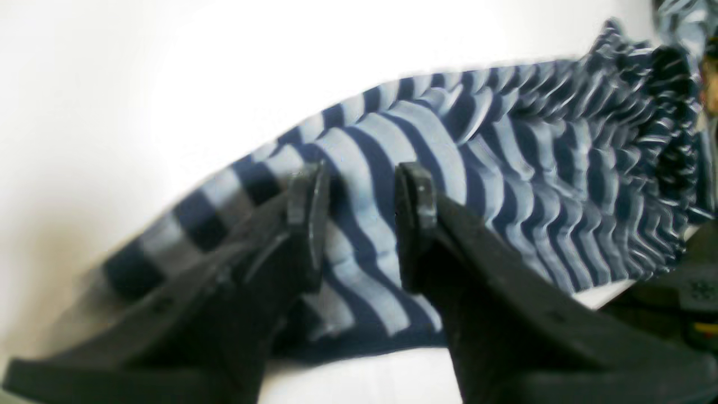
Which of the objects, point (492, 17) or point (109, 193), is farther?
point (492, 17)

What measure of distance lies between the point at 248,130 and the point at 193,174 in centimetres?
3.1

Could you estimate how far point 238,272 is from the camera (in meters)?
0.068

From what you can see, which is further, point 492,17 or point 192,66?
point 492,17

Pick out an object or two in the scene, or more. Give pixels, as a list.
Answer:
- t-shirt (505, 141)

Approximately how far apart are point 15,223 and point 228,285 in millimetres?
103

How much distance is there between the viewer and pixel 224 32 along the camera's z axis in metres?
0.140

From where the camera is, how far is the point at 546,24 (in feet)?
0.835

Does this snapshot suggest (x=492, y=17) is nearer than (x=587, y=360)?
No

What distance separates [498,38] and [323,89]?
0.499 feet

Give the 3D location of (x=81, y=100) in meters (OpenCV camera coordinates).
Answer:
(-0.109, -0.040, 0.115)

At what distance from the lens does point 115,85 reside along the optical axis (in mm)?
120

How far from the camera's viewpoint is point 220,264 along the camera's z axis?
0.067 meters

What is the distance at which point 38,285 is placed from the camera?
0.106 meters

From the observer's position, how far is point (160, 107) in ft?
0.414

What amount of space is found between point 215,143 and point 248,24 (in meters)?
0.061

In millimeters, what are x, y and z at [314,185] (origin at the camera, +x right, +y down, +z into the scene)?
(-15, -6, 91)

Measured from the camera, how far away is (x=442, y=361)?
18.2 cm
